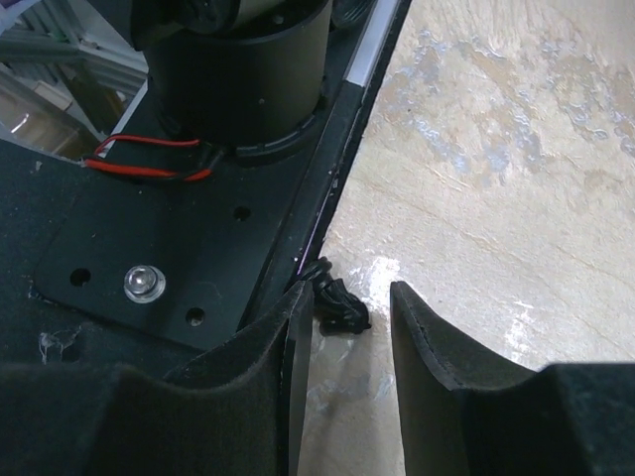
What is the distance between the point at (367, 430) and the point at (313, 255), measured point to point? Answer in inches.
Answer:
3
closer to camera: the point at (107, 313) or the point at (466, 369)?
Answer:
point at (466, 369)
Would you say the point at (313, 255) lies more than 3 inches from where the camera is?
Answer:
Yes
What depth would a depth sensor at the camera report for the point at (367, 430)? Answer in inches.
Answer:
6
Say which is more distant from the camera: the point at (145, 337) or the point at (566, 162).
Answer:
point at (566, 162)
